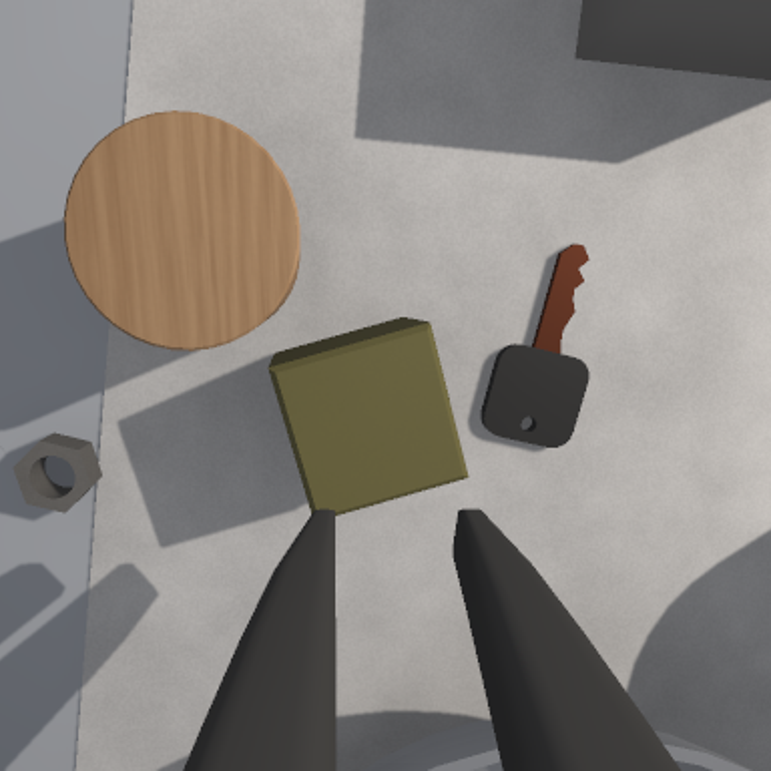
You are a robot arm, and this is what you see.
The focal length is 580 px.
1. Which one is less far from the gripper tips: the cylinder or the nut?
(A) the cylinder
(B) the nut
(A)
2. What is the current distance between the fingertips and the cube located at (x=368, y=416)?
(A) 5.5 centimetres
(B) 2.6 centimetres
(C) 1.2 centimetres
(B)
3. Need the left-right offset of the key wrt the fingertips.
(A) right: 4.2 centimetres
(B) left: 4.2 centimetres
(A)
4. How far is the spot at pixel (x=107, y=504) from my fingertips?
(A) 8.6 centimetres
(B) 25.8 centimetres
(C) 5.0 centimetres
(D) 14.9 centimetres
(A)
